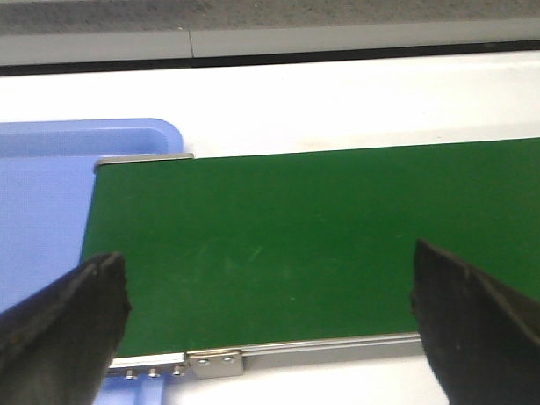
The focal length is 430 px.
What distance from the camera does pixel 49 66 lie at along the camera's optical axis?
492 millimetres

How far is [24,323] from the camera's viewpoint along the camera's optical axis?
0.233 ft

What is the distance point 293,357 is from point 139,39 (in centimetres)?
36.4

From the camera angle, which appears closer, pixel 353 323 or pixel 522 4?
pixel 353 323

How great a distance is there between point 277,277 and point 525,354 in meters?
0.231

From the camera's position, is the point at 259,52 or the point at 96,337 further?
the point at 259,52

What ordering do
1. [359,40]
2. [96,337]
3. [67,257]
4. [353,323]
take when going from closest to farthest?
1. [96,337]
2. [353,323]
3. [67,257]
4. [359,40]

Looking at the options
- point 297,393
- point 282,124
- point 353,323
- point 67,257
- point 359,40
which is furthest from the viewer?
point 359,40

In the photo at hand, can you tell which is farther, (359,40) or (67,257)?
(359,40)

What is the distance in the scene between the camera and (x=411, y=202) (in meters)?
0.328

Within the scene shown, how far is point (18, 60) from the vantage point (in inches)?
18.84

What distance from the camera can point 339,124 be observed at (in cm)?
45.2

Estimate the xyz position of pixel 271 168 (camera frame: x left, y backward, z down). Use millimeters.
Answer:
(-1, -343, -27)

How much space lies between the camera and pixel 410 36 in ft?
1.621

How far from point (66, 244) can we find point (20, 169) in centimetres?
10.1

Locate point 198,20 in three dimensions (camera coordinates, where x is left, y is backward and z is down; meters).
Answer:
(0.076, -0.444, -0.191)

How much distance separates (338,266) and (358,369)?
0.087 meters

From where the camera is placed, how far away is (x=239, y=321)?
28.0 cm

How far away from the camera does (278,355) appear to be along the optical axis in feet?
0.928

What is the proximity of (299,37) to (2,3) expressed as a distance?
302 millimetres

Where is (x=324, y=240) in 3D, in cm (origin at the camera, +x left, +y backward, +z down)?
(-3.9, -31.2, 2.7)

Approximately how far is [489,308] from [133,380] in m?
0.277

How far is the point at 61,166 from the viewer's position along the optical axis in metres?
0.419
